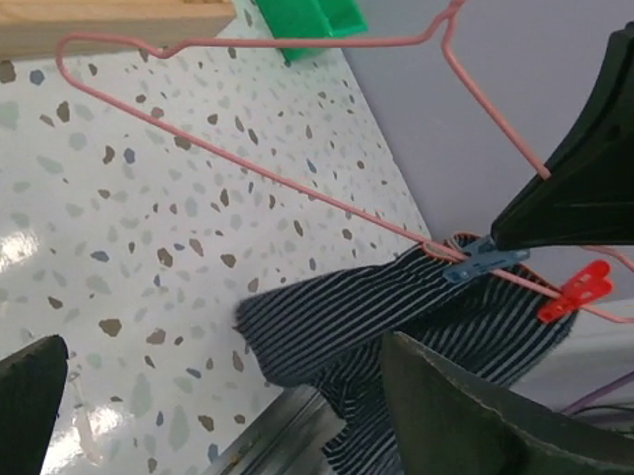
The red clip at 590,285 is the target. Which way does the blue clip at 486,258 have to move in the image to reach it, right or left?

right

Does a 20 cm forward stroke of the gripper carry the fingertips past the red clip at 590,285? Yes or no?

yes

